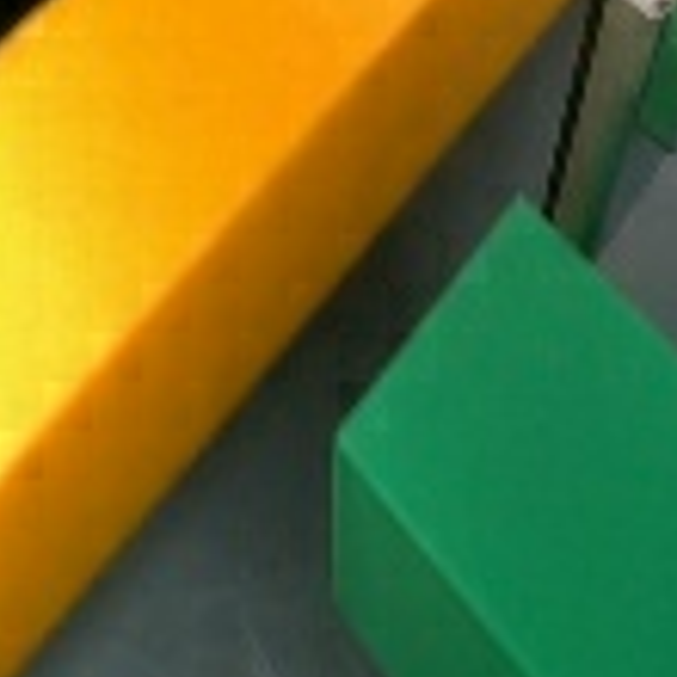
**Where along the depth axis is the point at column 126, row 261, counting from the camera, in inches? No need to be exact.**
Its depth is about 4 in.

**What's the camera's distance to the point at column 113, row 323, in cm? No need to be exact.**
Somewhere near 11 cm.

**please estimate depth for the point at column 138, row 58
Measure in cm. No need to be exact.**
Looks like 12 cm.

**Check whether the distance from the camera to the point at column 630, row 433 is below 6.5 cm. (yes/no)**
No

